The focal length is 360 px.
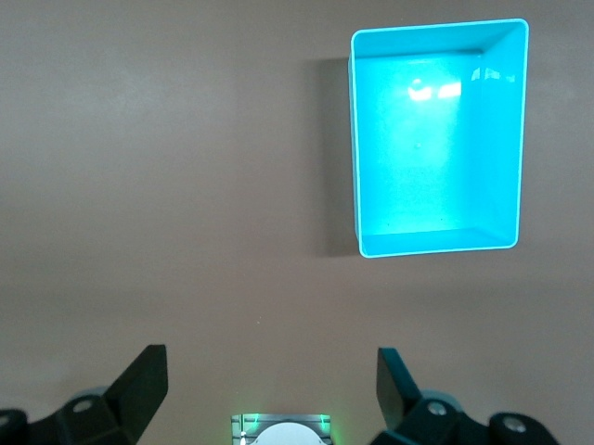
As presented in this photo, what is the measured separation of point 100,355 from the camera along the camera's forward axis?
685 millimetres

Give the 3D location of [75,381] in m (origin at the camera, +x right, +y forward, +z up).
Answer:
(-0.438, 0.695, -0.309)

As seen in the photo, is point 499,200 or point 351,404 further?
point 351,404

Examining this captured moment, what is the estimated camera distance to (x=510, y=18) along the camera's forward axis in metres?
0.570

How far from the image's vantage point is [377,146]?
60.8 cm

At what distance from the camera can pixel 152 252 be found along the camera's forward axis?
644 millimetres

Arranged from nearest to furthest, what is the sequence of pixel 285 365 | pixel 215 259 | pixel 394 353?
pixel 394 353, pixel 215 259, pixel 285 365

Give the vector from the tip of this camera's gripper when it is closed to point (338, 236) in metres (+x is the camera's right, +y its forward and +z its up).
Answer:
(0.080, 0.475, 0.037)

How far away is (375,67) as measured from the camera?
0.583m

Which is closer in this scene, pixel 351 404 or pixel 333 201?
pixel 333 201

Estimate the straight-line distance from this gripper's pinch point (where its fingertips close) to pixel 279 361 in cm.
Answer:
56.2

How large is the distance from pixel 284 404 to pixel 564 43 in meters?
0.806

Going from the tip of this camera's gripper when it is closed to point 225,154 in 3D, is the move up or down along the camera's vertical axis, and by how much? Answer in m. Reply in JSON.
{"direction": "up", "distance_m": 0.178}

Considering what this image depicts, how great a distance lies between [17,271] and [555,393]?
1.052 m

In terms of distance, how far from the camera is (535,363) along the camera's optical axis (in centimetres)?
68.9

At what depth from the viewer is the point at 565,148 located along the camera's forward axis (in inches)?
23.96

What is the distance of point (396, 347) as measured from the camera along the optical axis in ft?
2.235

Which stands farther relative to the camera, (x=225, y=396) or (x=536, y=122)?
(x=225, y=396)

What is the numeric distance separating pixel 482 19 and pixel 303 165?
0.369 meters

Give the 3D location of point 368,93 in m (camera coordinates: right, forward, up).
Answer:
(0.113, 0.591, 0.216)

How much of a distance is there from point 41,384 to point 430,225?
803mm

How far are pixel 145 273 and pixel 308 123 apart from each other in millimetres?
395

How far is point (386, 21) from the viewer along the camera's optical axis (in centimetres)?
57.0

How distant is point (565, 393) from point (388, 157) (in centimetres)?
59.0

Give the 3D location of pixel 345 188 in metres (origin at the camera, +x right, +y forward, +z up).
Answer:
(0.080, 0.622, 0.061)

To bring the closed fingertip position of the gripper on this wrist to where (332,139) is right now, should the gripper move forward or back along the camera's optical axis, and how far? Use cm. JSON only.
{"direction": "forward", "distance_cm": 44.2}

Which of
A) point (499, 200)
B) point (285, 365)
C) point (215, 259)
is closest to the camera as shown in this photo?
point (499, 200)
